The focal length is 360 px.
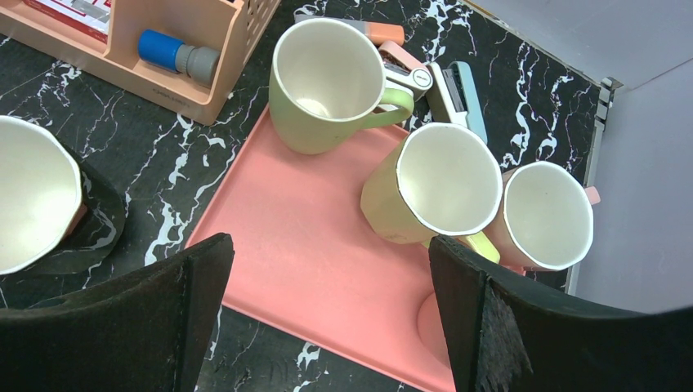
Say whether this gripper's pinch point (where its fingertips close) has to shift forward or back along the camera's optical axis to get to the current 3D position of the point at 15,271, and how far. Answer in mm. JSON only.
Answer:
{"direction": "forward", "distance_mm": 22}

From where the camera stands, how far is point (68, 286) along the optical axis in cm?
26.4

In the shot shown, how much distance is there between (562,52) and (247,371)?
0.54 m

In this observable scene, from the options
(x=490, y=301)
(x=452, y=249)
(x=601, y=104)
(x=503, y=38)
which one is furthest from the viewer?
(x=601, y=104)

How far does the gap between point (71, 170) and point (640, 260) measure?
51.0 cm

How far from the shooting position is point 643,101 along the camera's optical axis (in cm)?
46.8

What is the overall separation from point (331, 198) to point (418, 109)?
5.72 inches

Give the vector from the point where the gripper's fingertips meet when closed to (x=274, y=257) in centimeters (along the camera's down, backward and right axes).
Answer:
(3.3, -15.9, -5.5)

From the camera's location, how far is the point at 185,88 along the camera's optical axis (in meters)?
0.32

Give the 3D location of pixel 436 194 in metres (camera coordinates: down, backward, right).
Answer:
(-0.004, -0.313, 0.079)

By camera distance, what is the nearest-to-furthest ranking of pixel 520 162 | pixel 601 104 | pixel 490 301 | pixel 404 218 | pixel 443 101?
pixel 490 301 → pixel 404 218 → pixel 443 101 → pixel 520 162 → pixel 601 104

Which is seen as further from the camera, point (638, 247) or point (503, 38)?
point (503, 38)

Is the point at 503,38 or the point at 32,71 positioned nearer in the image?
the point at 32,71

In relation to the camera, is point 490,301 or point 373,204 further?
point 373,204

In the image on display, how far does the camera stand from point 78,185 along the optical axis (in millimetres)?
181

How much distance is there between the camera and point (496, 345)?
0.09 m

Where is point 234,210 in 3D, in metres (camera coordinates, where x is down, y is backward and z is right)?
(0.009, -0.307, -0.098)

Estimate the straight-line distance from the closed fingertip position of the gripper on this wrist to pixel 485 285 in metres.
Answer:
0.07

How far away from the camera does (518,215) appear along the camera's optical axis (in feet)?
1.04

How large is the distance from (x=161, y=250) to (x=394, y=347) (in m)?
0.22

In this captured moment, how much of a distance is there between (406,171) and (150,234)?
0.713 feet

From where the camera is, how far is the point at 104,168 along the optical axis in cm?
28.9

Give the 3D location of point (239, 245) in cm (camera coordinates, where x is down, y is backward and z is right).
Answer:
(3.9, -30.2, -9.2)

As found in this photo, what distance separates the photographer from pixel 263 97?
0.34 m

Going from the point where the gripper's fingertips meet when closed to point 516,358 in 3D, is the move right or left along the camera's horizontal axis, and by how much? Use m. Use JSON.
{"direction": "right", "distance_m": 0.044}

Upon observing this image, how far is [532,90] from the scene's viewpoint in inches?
17.44

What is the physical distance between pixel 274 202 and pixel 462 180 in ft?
0.53
